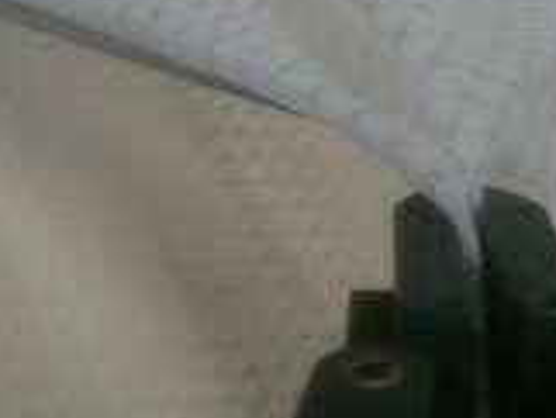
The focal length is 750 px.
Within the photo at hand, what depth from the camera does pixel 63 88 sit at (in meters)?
0.187

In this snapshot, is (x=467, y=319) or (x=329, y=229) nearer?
(x=467, y=319)

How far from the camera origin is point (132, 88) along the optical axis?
7.30 inches

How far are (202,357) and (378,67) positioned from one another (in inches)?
2.93

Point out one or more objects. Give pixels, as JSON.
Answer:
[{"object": "mesh", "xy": [461, 202]}]

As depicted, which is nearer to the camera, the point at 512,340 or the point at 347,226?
the point at 512,340

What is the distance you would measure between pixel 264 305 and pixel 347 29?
0.063 m

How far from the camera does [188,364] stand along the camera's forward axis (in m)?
0.170

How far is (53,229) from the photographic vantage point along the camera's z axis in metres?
0.179

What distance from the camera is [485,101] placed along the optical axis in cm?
18.0

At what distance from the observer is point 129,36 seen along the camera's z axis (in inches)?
6.25

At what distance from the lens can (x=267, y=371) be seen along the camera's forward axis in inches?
6.60

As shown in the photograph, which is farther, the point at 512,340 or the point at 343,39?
the point at 343,39

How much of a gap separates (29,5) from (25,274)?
0.058m

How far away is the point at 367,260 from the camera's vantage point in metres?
0.170

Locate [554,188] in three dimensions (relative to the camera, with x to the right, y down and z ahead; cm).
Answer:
(6.9, -0.5, 17.9)

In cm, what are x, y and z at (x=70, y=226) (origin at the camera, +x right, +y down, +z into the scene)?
(-4.6, 0.4, 17.9)

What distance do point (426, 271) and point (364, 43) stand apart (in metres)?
0.076
